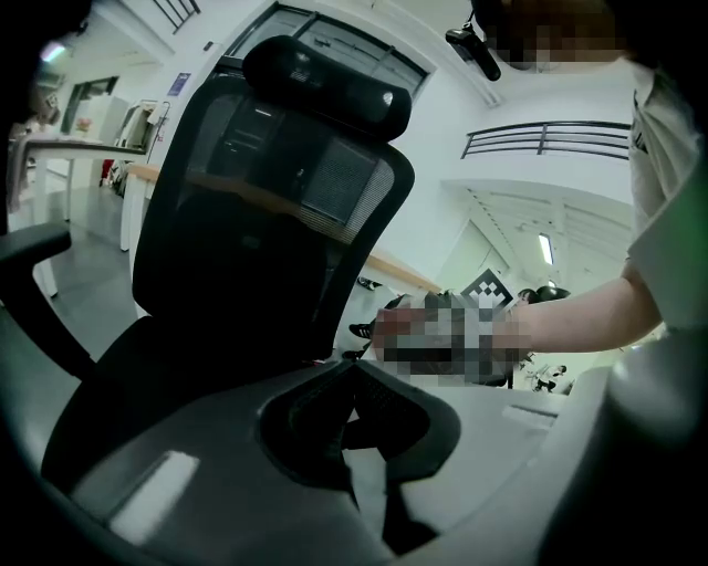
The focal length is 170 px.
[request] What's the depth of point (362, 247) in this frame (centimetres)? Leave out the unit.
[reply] 34
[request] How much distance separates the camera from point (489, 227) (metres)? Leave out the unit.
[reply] 3.38
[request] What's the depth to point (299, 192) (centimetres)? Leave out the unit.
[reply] 27
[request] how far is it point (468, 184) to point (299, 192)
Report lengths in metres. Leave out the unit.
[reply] 3.21
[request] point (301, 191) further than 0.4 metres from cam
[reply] Nope
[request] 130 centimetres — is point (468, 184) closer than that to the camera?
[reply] Nope
